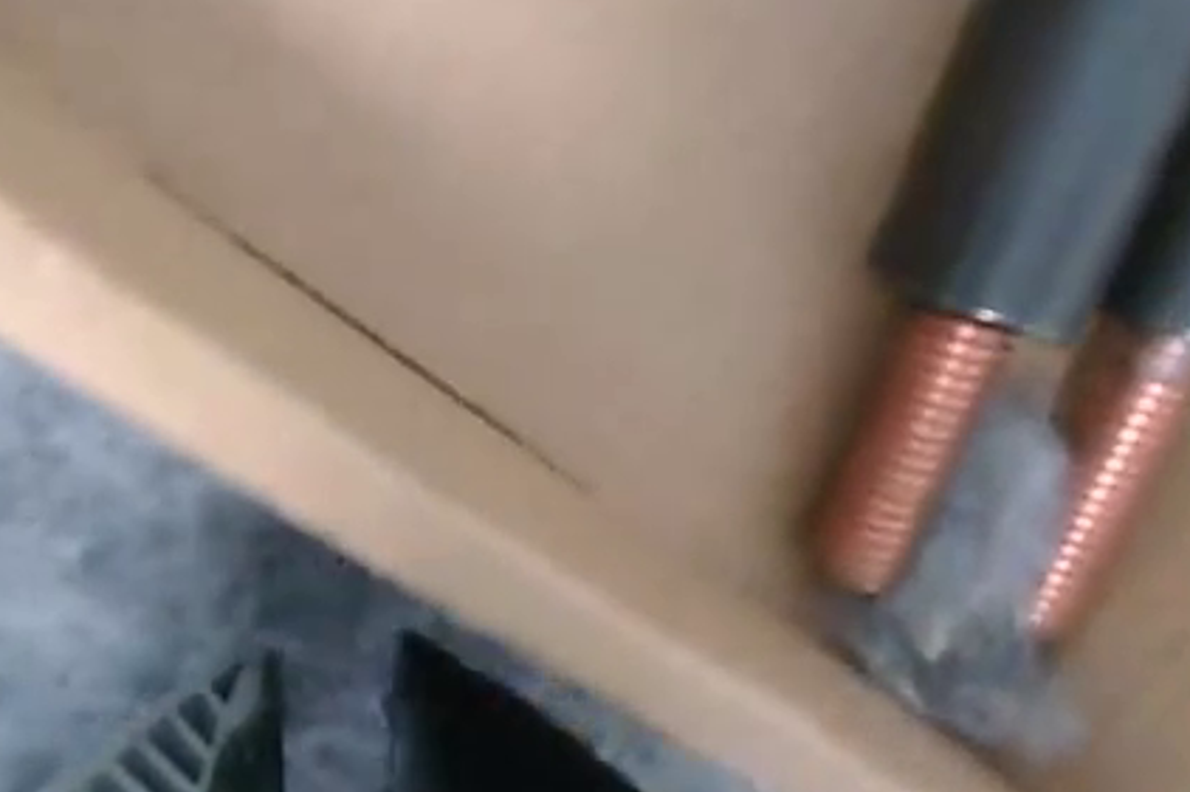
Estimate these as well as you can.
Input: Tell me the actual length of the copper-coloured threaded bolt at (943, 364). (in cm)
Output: Roughly 2.6 cm at its longest.
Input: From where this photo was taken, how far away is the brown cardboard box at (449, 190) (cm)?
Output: Estimated at 10.7 cm.
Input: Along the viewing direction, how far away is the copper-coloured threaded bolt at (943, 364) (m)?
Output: Looks like 0.109 m.
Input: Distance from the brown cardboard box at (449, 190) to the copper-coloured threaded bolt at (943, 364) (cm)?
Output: I get 4.5 cm.
